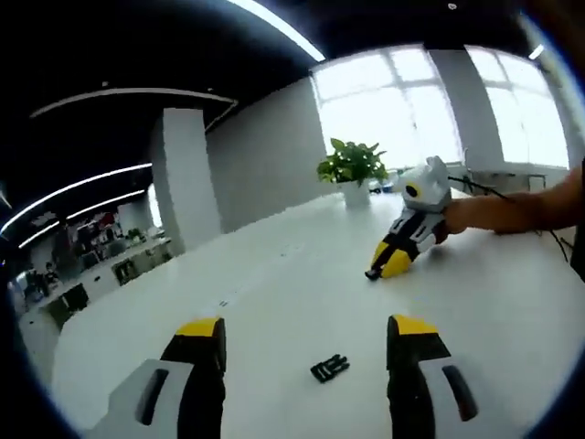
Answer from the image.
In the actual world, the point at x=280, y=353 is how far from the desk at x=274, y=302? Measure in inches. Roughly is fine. Looks like 4 inches.
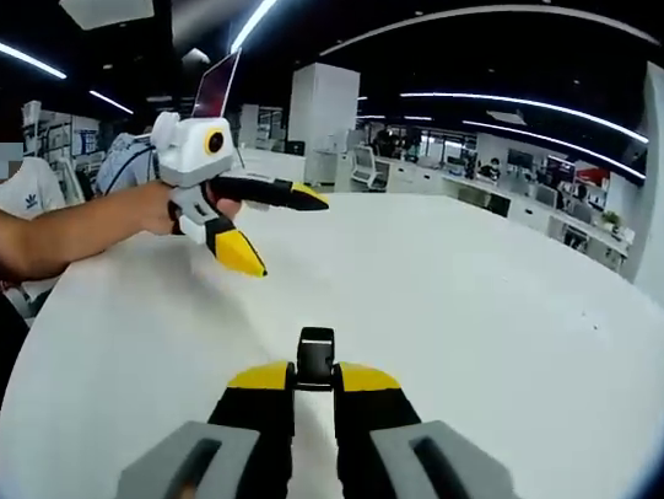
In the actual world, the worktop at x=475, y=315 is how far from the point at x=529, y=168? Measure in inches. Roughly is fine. Looks like 197 inches.
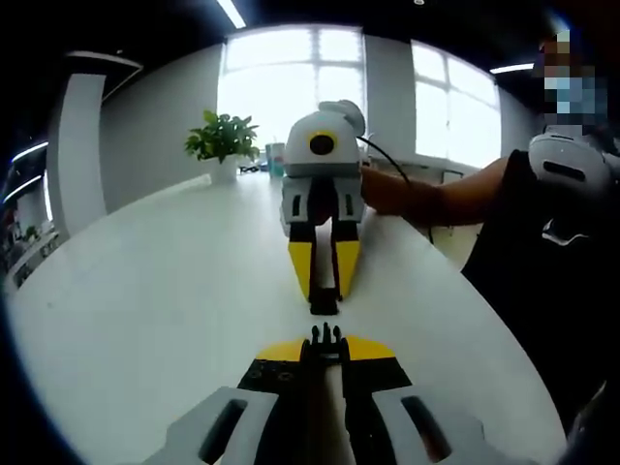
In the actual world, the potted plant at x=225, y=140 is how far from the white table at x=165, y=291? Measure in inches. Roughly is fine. Looks like 31 inches.
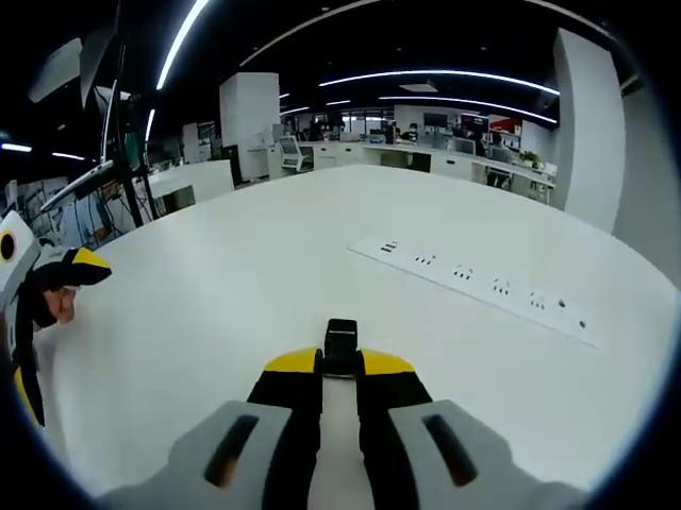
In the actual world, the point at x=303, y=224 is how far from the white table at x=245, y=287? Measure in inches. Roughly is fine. Looks like 6 inches.
